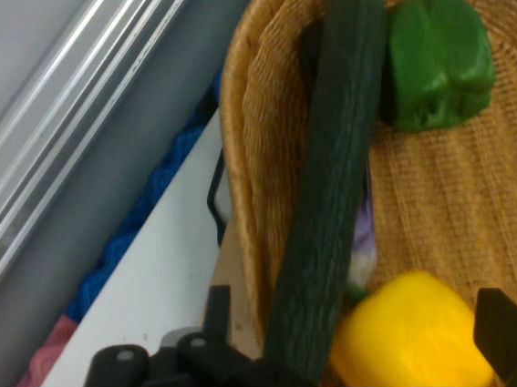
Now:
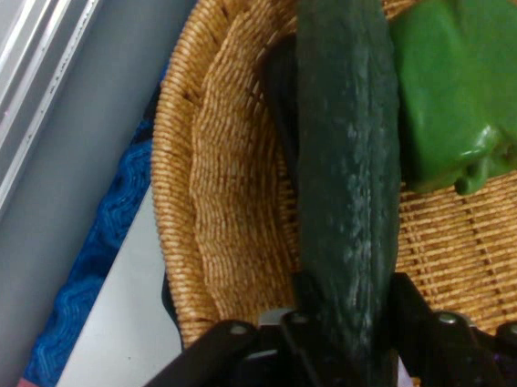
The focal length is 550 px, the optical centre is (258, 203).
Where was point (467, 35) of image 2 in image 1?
[434, 19]
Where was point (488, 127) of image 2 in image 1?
[441, 73]
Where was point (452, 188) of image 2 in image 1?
[422, 131]
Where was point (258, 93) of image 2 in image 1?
[294, 59]
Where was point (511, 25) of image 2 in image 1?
[463, 15]
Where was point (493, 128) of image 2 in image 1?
[445, 74]
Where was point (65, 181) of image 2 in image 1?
[127, 151]
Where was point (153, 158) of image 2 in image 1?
[222, 77]
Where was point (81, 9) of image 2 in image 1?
[164, 13]
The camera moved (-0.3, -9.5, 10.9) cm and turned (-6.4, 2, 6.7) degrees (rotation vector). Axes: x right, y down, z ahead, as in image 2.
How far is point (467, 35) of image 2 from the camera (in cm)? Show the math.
Match in image 1: (434, 19)
Lens distortion: small
With the camera's turn undone = (434, 19) rotated by (6.4, -2, -6.7) degrees = (394, -69)
Shift in y = -69 - 35 = -104 px
Pixels from centre = -69 - 203 = -272 px
Depth = (focal length * move down - pixels from centre * move ahead) / shift = (550 * (-9.5) - (-272) * 10.9) / (-104) = (-5225 - (-2964.8)) / (-104) = -2260.2 / (-104) = 21.7 cm
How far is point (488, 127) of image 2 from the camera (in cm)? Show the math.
Match in image 1: (441, 73)
Lens distortion: small
With the camera's turn undone = (441, 73) rotated by (6.4, -2, -6.7) degrees = (406, -12)
Shift in y = -12 - 127 = -139 px
Pixels from centre = -12 - 203 = -215 px
Depth = (focal length * move down - pixels from centre * move ahead) / shift = (550 * (-9.5) - (-215) * 10.9) / (-139) = (-5225 - (-2343.5)) / (-139) = -2881.5 / (-139) = 20.7 cm
